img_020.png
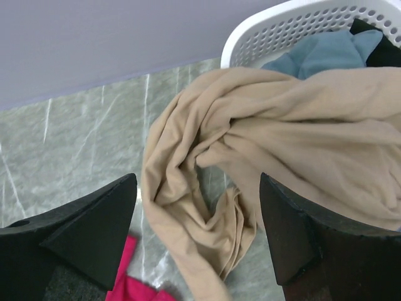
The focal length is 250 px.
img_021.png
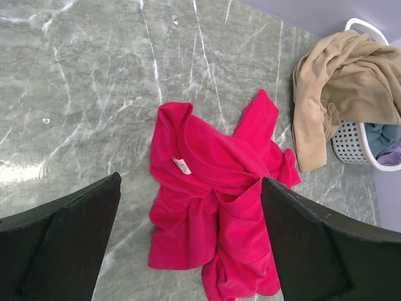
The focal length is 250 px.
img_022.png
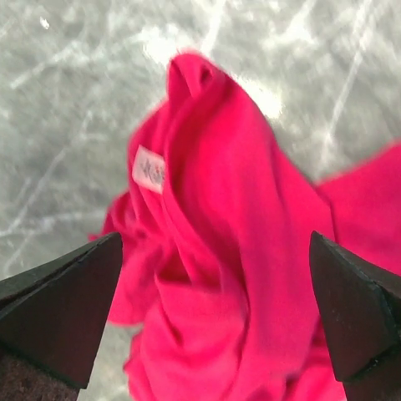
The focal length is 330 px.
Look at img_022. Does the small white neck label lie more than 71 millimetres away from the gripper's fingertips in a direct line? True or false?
true
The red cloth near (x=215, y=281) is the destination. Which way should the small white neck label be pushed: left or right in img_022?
right
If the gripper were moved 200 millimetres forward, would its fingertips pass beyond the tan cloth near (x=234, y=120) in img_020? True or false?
true
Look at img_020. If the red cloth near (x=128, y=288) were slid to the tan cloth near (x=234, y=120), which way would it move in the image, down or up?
up
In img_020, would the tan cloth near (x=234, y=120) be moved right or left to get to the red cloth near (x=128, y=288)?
left
